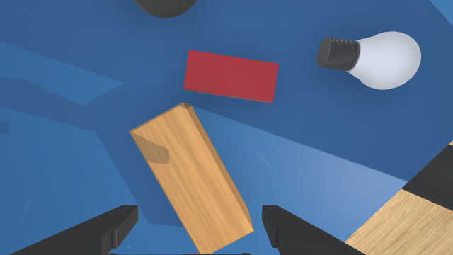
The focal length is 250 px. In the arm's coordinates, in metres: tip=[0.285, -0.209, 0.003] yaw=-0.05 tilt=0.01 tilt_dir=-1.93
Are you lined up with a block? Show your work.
Block: at (193, 178)
Going straight down, the gripper lands at: (206, 182)
Error right in the picture ≈ -0.010 m
Error up in the picture ≈ 0.003 m
Picture right, in the arm's axes = (cos(yaw), sin(yaw)) = (cos(-0.05), sin(-0.05)) = (0.999, -0.050)
Picture up, in the arm's axes = (-sin(yaw), cos(yaw)) = (0.050, 0.999)
Move = error right * picture right + error up * picture up = -0.010 * (0.999, -0.050) + 0.003 * (0.050, 0.999) = (-0.010, 0.003) m
Goal = tip + move = (0.285, -0.209) + (-0.010, 0.003) = (0.275, -0.206) m
Length of the move = sqrt((-0.010)^2 + 0.003^2) = 0.010 m
Lined up (within 0.02 m)? 0.010 < 0.02, so yes
